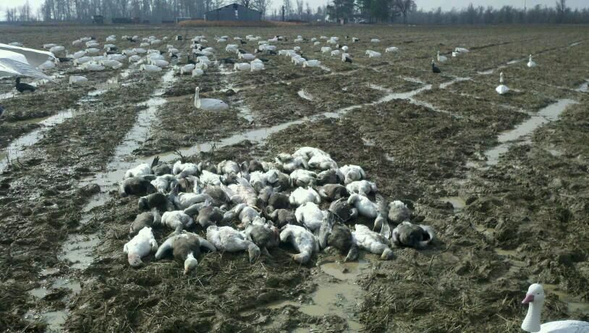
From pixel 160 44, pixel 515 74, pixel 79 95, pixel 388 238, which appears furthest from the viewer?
pixel 160 44

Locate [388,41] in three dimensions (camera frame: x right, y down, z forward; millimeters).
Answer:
(6995, -9318, 37281)

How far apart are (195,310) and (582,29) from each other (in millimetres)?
63337

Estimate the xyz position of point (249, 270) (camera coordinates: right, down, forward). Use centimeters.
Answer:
(-47, 109, 523)

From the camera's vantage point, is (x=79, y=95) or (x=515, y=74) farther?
(x=515, y=74)

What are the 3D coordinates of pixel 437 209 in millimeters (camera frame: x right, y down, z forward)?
(1936, 583, 6766)

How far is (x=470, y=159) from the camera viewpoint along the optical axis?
8.84 m

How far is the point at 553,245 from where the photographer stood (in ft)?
18.4

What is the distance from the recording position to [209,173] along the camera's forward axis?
757cm

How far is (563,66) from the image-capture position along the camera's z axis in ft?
68.5

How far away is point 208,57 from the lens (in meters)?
25.1

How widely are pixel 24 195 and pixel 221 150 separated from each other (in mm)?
3394

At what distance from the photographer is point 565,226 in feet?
19.9

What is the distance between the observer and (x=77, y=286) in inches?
196

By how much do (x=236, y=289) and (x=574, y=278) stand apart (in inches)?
131

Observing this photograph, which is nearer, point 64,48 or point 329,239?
point 329,239

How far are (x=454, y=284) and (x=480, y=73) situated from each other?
53.8ft

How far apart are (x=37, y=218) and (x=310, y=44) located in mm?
30702

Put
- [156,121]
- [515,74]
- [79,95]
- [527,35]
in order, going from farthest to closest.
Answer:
[527,35], [515,74], [79,95], [156,121]

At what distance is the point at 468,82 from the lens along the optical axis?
17125mm

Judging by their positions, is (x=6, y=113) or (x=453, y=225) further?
(x=6, y=113)

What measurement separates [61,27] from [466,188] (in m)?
64.0

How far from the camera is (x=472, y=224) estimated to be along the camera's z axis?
630 centimetres
